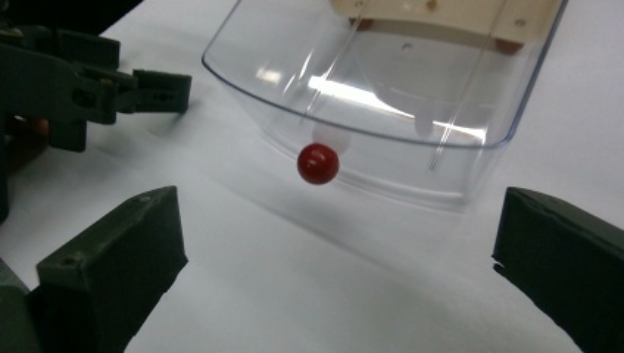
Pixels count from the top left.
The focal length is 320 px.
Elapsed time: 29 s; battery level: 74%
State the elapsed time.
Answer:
29 s
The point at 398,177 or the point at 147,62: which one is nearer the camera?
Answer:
point at 398,177
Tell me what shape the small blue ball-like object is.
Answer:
It's round, but it's red, not blue
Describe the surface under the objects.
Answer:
A plain white surface
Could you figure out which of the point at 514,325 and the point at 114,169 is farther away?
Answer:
point at 114,169
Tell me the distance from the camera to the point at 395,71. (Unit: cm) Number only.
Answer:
19.5
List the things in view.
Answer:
Red ball-like knob, clear plastic tray with a beige part, black gripper jaws, dark mechanical part
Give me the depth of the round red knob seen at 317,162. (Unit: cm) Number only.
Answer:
12.8
